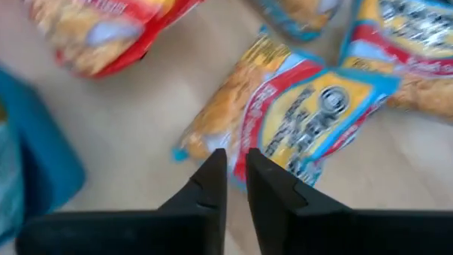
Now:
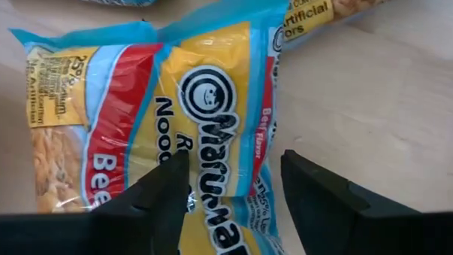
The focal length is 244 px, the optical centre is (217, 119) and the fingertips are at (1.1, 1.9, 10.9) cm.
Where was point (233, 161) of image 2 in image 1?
[319, 140]
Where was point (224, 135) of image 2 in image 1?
[324, 125]
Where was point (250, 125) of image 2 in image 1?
[340, 128]
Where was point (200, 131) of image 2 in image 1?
[316, 113]
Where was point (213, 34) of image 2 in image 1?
[353, 80]
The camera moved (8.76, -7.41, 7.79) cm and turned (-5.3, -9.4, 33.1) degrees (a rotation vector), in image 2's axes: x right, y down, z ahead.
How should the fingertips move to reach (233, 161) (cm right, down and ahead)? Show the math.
In image 1: (319, 140)
Lens distortion: small
Corrected for the turn = (319, 140) rotated by (5.3, 9.4, -33.1) degrees = (356, 43)
Parallax in x = 356 − 233 = 123 px
Pixels from centre = 356 − 217 = 139 px
Depth = (focal length × move right − pixels from centre × move ahead) / parallax = (244 × 8.76 − 139 × 7.79) / 123 = (2137.44 − 1082.81) / 123 = 1054.63 / 123 = 8.6 cm
Right of the camera = (x − centre x) × depth / focal length = (233 − 217) × 8.6 / 244 = 0.6 cm
Down from the camera = (y − centre y) × depth / focal length = (161 − 119) × 8.6 / 244 = 1.5 cm
Offset = (right, down, depth) − fingertips = (0.6, 1.5, 8.6) − (1.1, 1.9, 10.9) = (-0.5, -0.4, -2.3) cm
Between the fingers? maybe
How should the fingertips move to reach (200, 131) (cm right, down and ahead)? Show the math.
In image 1: (316, 113)
Lens distortion: small
Corrected for the turn = (316, 113) rotated by (5.3, 9.4, -33.1) degrees = (338, 19)
Parallax in x = 338 − 200 = 138 px
Pixels from centre = 338 − 217 = 121 px
Depth = (focal length × move right − pixels from centre × move ahead) / parallax = (244 × 8.76 − 121 × 7.79) / 138 = (2137.44 − 942.59) / 138 = 1194.85 / 138 = 8.7 cm
Right of the camera = (x − centre x) × depth / focal length = (200 − 217) × 8.7 / 244 = -0.6 cm
Down from the camera = (y − centre y) × depth / focal length = (131 − 119) × 8.7 / 244 = 0.4 cm
Offset = (right, down, depth) − fingertips = (-0.6, 0.4, 8.7) − (1.1, 1.9, 10.9) = (-1.7, -1.5, -2.2) cm
Between the fingers? no
